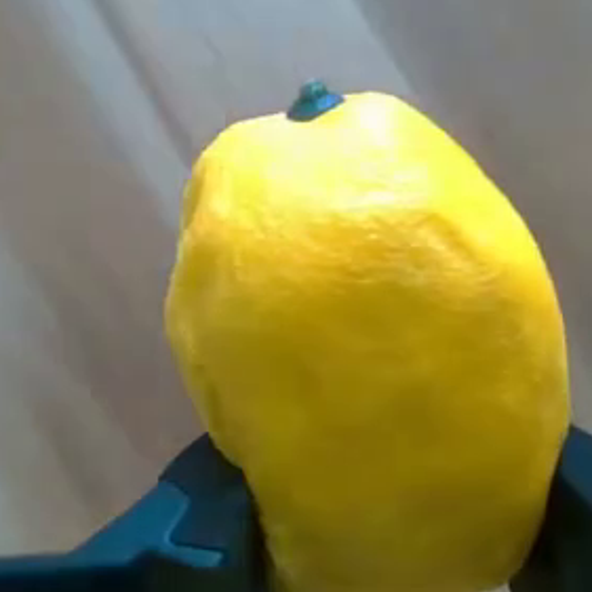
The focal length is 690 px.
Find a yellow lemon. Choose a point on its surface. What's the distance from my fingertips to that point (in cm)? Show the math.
Where the fingertips would meet: at (407, 424), depth ≈ 10.9 cm
Yellow lemon: at (369, 348), depth ≈ 7.0 cm
Forward = object depth − fingertip depth = 7.0 − 10.9 = -3.9 cm
Right of the fingertips ≈ -0.8 cm
Down from the fingertips ≈ -1.4 cm
Total distance = √(forward² + right² + down²) = √((-3.9)² + (-0.8)² + (-1.4)²) = 4.2 cm
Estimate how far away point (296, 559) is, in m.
0.076
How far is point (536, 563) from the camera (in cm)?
8.3
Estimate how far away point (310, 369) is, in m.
0.071
